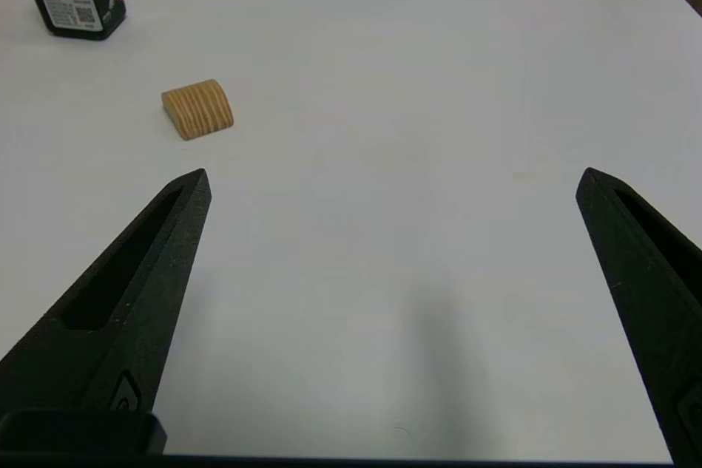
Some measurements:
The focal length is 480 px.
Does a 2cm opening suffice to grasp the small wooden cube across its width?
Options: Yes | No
No
